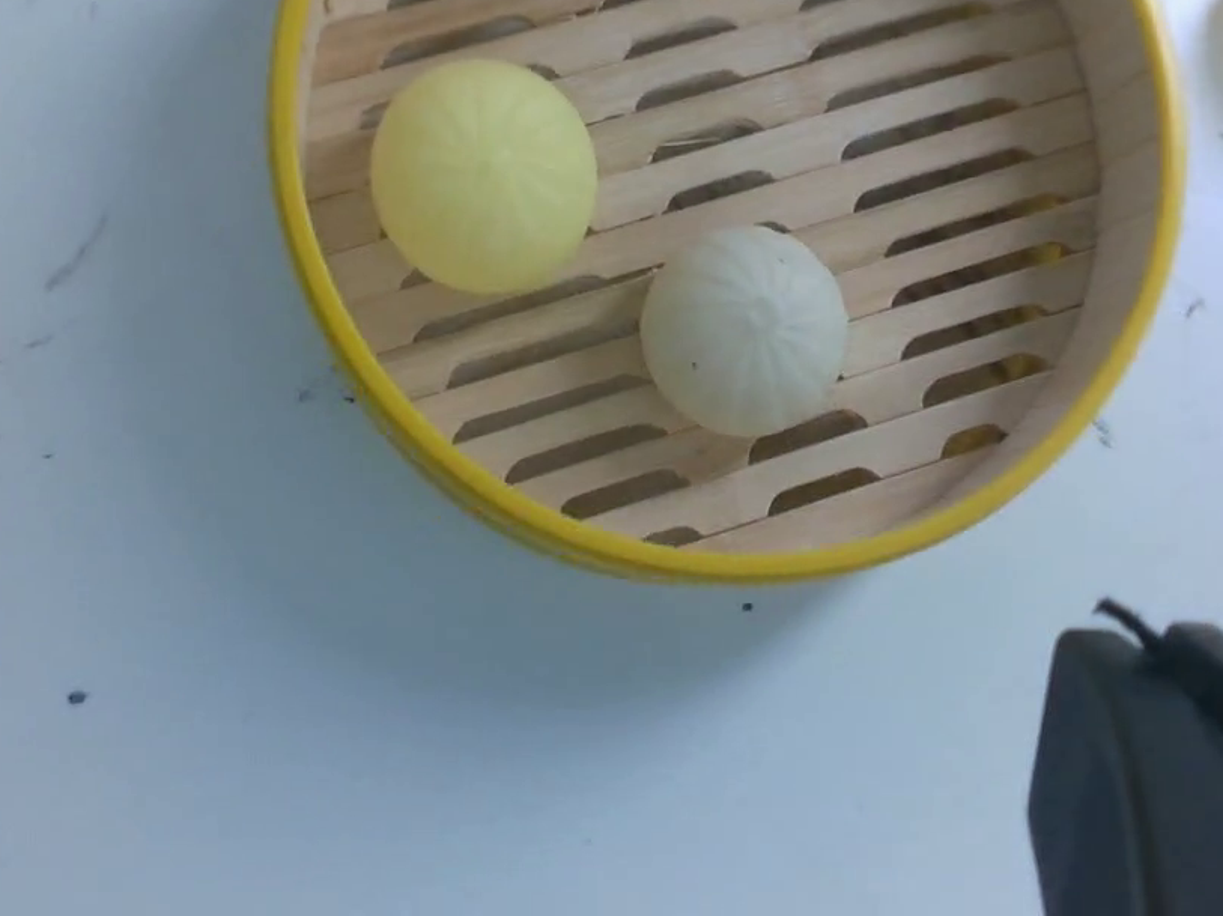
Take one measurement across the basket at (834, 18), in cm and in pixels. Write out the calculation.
Physical size ~ 21.8 cm
Opposite edges: (280, 206), (1178, 206)
Apparent size = 1178 - 280 = 898 px
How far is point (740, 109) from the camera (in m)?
0.365
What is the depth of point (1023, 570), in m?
0.388
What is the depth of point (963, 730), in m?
0.378
